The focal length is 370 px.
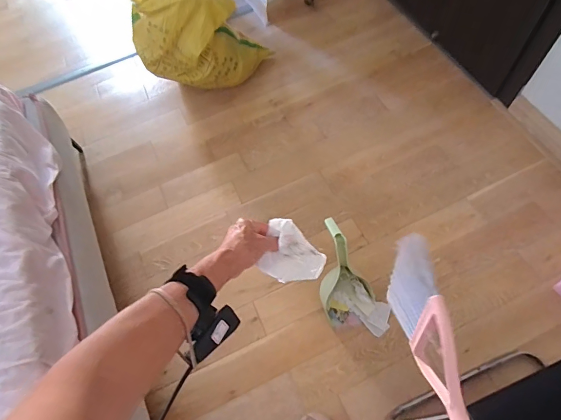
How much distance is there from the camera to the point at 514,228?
1248 mm

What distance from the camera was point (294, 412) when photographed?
1127 mm

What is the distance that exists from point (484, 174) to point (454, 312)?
1.713 feet

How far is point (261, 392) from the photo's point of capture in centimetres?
115.6

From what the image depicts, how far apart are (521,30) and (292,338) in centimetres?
131.7

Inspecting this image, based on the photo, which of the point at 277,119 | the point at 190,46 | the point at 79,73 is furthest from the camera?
the point at 79,73

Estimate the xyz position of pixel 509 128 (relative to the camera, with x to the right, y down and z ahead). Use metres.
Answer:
(0.899, -0.321, 1.430)

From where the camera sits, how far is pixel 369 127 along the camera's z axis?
1.512m

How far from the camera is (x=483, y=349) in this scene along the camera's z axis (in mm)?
1134

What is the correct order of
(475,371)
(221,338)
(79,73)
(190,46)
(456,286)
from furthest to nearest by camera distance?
(79,73)
(190,46)
(456,286)
(475,371)
(221,338)

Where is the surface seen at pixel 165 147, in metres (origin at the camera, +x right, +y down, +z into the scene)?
(-0.492, -0.271, 1.577)

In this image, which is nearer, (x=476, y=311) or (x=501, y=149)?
(x=476, y=311)

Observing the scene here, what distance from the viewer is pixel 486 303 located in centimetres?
119.3

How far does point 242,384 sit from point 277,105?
109.6cm

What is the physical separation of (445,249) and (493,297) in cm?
20.1

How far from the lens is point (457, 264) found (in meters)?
1.252

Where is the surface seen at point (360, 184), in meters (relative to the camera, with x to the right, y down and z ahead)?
(0.305, -0.101, 1.401)

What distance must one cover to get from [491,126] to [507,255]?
0.542 m

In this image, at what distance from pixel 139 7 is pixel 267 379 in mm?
1325

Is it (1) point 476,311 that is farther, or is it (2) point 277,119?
(2) point 277,119

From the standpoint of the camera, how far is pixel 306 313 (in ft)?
4.032

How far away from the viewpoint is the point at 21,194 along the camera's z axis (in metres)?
1.043
